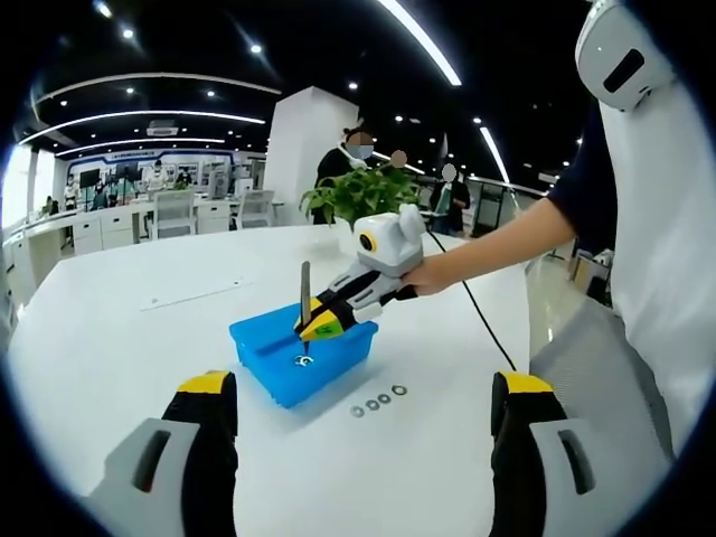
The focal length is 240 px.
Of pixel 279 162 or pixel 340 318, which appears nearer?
pixel 340 318

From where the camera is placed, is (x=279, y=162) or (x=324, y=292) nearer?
(x=324, y=292)

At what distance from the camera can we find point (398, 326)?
425 millimetres

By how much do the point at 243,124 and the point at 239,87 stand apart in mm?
1646

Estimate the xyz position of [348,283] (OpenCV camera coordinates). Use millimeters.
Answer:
(-18, 18, 304)

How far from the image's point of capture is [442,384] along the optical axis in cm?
28.1

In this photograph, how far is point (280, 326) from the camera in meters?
0.322

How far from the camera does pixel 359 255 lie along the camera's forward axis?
0.311 m

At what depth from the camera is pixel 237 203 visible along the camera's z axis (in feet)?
8.288

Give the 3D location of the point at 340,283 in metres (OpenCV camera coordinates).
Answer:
(-0.028, 0.018, 0.307)

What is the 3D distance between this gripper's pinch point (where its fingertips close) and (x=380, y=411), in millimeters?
156

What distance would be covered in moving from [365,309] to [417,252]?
0.093 meters

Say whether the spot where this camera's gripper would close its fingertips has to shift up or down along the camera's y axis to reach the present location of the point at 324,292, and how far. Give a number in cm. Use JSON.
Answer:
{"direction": "up", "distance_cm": 2.9}

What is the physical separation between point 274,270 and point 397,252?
17.35 inches

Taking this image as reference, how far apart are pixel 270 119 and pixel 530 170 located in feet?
19.699

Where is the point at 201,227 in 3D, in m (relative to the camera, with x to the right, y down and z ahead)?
(-1.763, -0.463, 2.134)

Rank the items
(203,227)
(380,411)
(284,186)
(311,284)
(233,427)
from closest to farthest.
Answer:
(233,427) < (380,411) < (311,284) < (203,227) < (284,186)

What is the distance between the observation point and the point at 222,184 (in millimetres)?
2807

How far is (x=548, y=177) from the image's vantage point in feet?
12.907

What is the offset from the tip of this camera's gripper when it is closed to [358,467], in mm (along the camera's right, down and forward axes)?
(-7, 121, 44)

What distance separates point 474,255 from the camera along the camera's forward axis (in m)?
0.284

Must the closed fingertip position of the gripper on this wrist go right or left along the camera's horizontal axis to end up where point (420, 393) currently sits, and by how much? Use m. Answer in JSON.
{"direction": "right", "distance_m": 0.070}

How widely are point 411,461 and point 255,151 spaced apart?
6688mm

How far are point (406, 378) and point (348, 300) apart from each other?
0.136 metres

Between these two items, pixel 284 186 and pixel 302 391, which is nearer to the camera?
pixel 302 391

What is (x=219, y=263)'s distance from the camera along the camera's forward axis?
591 mm

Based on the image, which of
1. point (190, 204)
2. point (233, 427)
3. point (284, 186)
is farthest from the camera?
point (284, 186)
